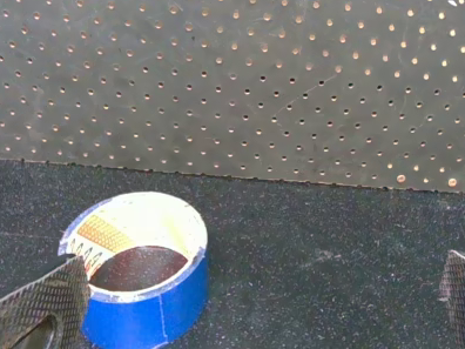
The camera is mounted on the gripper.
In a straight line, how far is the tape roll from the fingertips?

About 218 mm

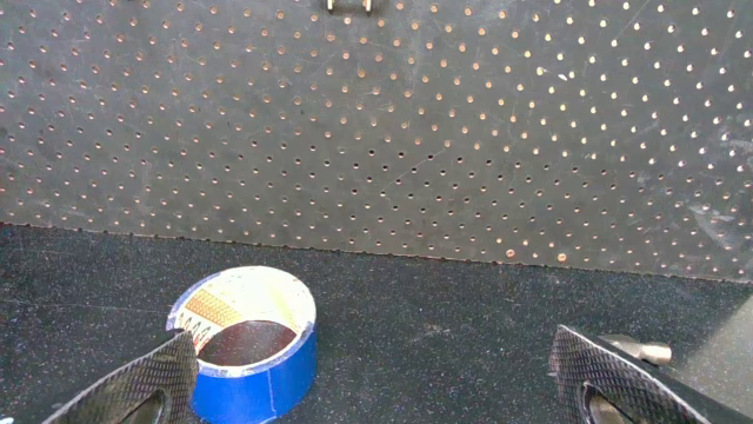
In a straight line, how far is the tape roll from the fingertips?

About 149 mm

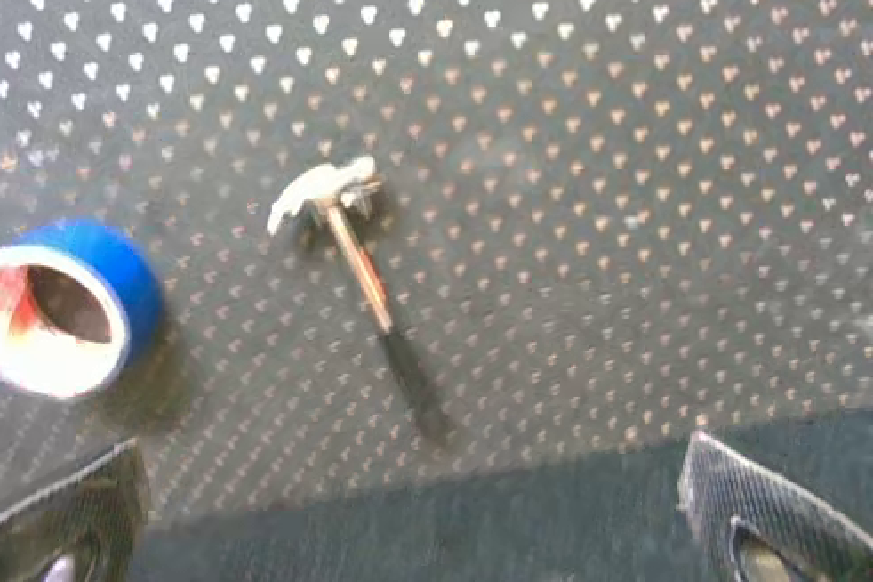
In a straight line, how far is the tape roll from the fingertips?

About 349 mm

